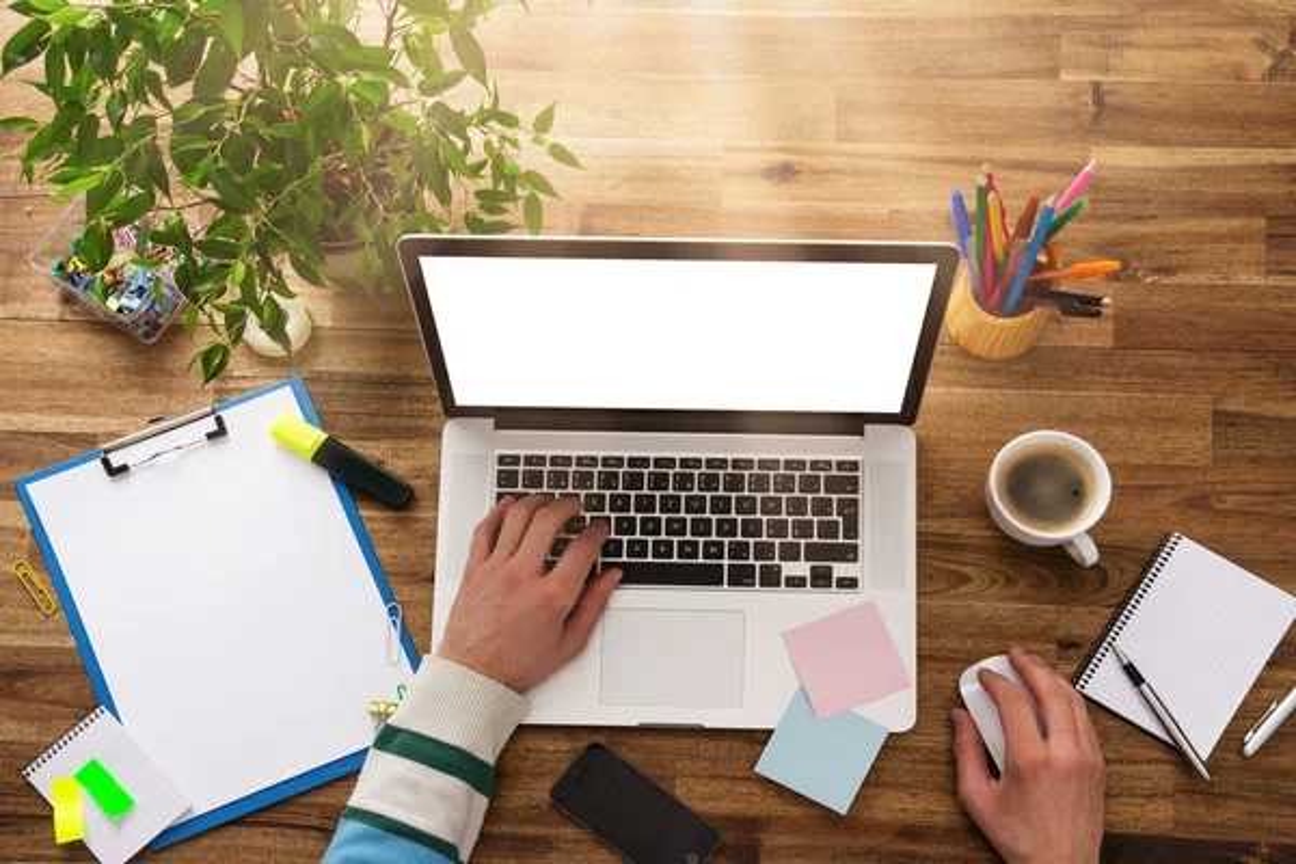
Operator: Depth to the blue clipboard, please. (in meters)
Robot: about 1.30 m
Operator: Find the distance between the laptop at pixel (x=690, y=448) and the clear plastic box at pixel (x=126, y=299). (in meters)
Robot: about 0.45 m
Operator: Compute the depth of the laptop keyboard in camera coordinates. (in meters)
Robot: about 1.29 m
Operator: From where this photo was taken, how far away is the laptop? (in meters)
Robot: about 1.29 m
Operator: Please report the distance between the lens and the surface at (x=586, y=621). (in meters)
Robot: about 1.28 m
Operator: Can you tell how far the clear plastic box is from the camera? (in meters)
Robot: about 1.33 m
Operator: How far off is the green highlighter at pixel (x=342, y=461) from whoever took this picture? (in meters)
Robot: about 1.31 m
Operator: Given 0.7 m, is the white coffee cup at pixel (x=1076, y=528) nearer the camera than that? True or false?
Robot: false
